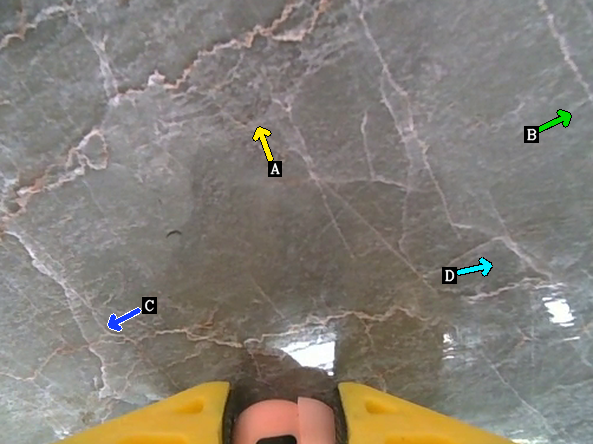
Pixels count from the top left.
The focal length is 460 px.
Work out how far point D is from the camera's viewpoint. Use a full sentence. The range from the camera to point D is 0.080 m.
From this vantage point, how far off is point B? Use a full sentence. Along the camera's viewing axis, point B is 0.070 m out.
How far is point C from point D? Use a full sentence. Going straight from point C to point D covers 0.072 m.
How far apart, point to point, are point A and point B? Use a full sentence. The segment joining point A and point B has a length of 0.047 m.
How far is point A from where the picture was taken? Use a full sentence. Along the camera's viewing axis, point A is 0.074 m out.
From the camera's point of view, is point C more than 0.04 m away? yes
